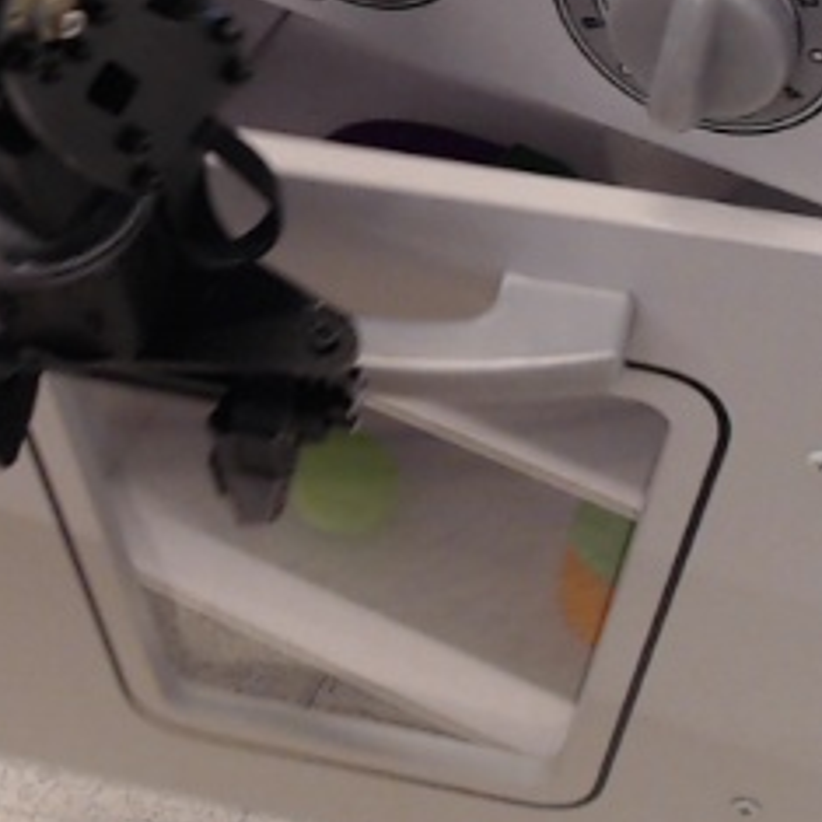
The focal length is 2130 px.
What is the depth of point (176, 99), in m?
0.338
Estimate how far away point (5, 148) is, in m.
0.323
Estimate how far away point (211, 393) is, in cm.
40.5
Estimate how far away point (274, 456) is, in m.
0.398
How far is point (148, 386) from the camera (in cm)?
41.2
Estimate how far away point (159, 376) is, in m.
0.406
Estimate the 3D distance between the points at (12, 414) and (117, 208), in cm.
11.0
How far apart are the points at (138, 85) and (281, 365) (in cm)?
8.0
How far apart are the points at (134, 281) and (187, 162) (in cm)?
2.8
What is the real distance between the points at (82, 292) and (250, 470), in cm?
6.1
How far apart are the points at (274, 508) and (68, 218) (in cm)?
10.6
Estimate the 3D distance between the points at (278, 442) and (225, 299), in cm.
2.8
